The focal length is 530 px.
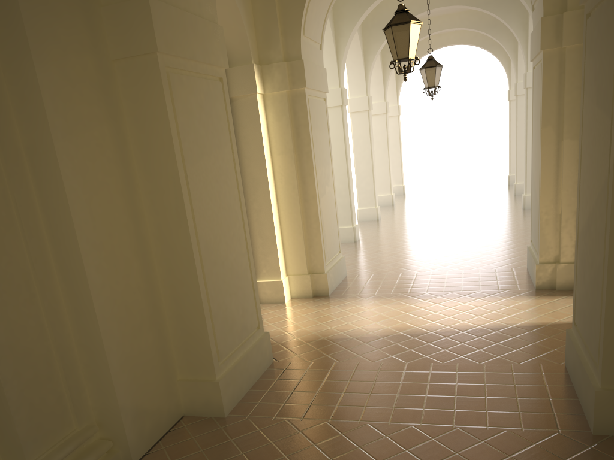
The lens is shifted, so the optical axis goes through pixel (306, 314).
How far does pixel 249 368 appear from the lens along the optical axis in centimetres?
622

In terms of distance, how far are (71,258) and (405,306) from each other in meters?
5.49

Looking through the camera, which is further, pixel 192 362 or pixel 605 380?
pixel 192 362

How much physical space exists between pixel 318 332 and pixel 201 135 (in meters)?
3.50

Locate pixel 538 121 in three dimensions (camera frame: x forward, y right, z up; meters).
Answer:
(8.18, 3.61, 3.00)

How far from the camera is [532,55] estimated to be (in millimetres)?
8569

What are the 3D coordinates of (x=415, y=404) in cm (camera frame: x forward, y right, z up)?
(539, 112, -93)

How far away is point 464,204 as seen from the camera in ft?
63.2

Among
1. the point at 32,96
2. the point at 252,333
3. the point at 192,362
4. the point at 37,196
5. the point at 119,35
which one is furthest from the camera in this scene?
the point at 252,333

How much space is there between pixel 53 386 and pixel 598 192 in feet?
15.9

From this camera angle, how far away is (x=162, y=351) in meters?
5.37

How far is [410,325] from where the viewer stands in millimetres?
7656

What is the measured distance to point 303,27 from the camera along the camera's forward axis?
337 inches

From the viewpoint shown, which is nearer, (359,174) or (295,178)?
(295,178)

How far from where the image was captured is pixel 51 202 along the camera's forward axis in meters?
4.21

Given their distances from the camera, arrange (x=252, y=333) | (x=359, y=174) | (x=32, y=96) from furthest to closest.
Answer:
(x=359, y=174), (x=252, y=333), (x=32, y=96)

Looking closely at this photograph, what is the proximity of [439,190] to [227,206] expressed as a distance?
20748mm

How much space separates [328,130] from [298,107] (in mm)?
1379

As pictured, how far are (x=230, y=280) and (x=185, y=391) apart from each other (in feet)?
4.32

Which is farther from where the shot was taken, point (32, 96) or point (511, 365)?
point (511, 365)

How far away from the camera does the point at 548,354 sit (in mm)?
6175

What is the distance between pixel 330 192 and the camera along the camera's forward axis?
10084mm

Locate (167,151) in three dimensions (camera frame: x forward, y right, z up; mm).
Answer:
(4863, -1291, 1500)
